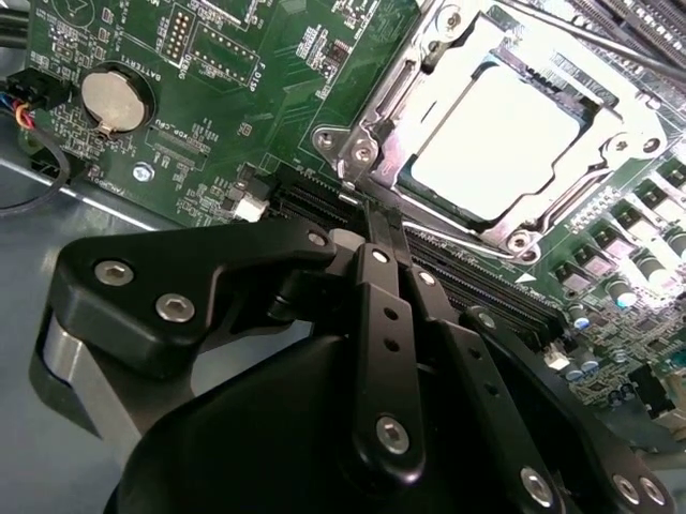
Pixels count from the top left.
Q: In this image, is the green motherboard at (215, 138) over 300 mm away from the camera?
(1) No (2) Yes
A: (1)
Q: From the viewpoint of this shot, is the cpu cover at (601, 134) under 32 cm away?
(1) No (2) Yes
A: (2)
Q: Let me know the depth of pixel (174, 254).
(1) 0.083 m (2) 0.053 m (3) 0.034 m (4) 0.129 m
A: (1)
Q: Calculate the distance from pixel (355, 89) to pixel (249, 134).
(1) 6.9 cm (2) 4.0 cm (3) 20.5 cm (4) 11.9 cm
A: (2)
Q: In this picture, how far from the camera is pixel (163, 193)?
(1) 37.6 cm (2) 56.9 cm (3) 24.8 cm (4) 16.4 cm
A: (4)
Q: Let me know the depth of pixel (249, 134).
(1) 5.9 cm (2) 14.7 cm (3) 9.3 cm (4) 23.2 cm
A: (2)
